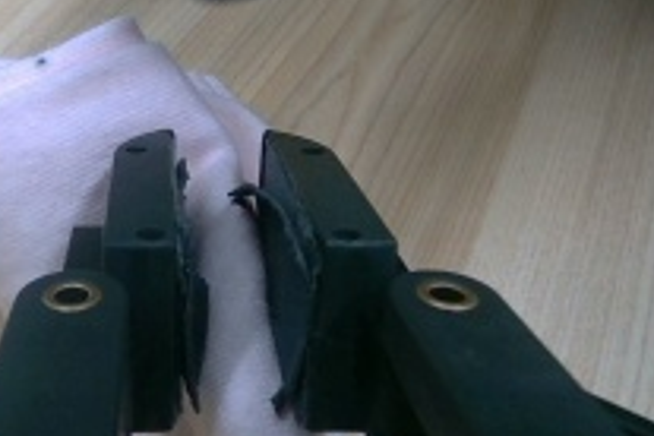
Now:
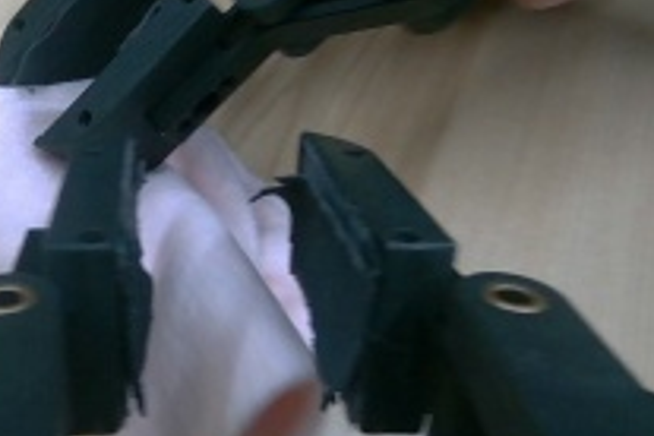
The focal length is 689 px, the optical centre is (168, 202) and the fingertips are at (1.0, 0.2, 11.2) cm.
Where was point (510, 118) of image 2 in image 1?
[589, 111]
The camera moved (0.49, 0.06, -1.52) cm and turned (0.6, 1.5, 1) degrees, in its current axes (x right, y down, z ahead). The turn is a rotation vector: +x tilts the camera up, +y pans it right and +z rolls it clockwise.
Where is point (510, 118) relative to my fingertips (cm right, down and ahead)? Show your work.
In image 1: (589, 111)
Lens distortion: small
Without the rotation = (589, 111) rotated by (-0.6, -1.5, -1) degrees = (563, 113)
Disparity in x = 563 - 510 = 53 px
Pixels from centre = 563 - 168 = 395 px
Depth = (focal length × move right - pixels from centre × move ahead) / disparity = (689 × 0.49 - 395 × (-1.52)) / 53 = (337.61 - (-600.4)) / 53 = 938.01 / 53 = 17.7 cm
Right of the camera = (x - centre x) × depth / focal length = (510 - 168) × 17.7 / 689 = 8.8 cm
Down from the camera = (y - centre y) × depth / focal length = (118 - 202) × 17.7 / 689 = -2.2 cm
Offset = (right, down, depth) - fingertips = (8.8, -2.2, 17.7) - (1.0, 0.2, 11.2) = (7.8, -2.4, 6.5) cm
Is that point where the fingertips would close? no
